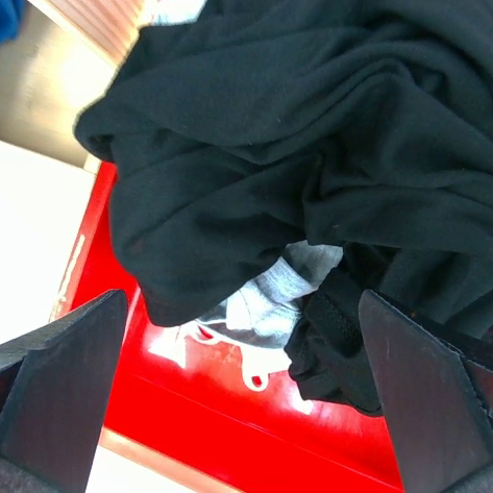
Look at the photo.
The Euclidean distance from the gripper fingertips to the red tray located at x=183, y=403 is 19 cm.
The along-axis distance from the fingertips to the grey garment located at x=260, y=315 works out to 4 cm.
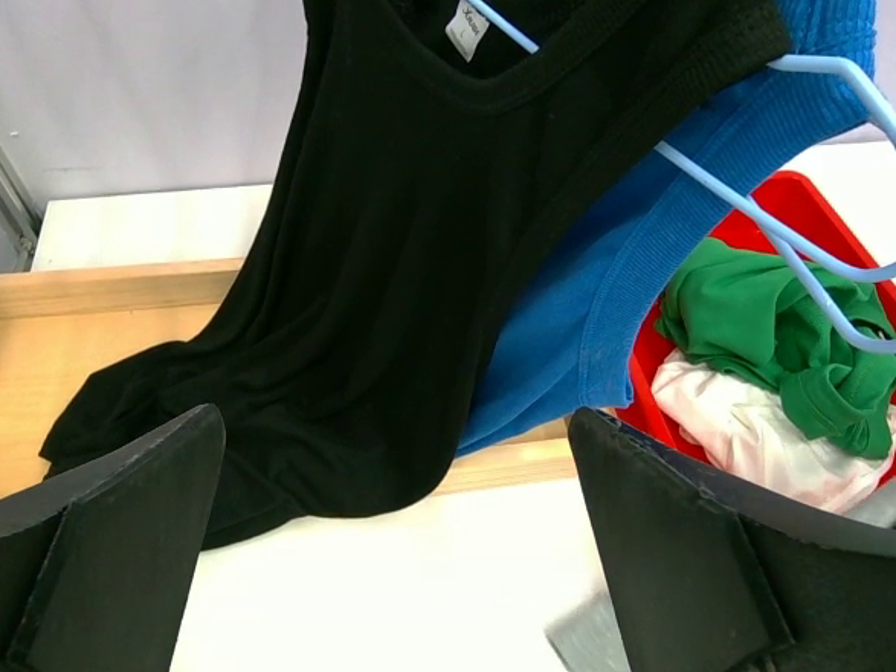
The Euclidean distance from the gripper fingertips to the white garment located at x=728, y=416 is 45 cm.
